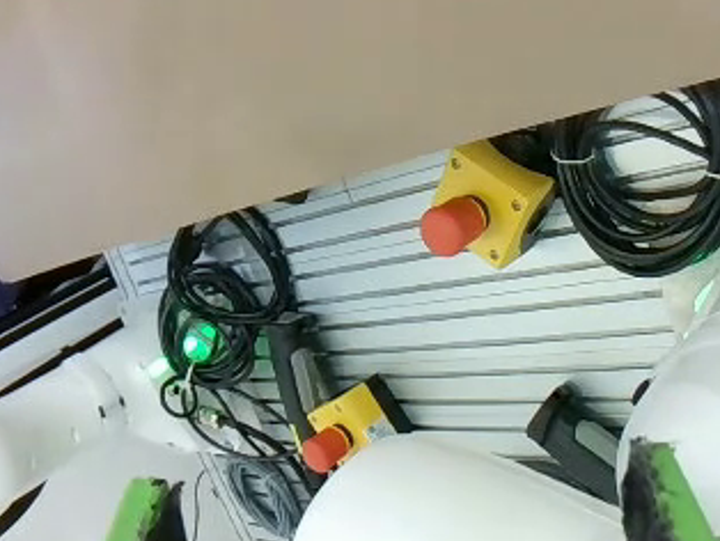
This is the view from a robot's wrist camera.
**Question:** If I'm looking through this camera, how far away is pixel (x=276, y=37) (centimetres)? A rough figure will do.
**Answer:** about 56 cm

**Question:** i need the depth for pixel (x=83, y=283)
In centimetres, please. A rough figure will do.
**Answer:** about 256 cm

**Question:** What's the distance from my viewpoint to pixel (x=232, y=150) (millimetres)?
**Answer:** about 645 mm

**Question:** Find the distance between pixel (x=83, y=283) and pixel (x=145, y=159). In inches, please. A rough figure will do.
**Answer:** about 77 in

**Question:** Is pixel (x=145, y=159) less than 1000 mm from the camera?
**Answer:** yes

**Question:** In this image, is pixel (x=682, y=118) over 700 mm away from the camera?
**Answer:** no

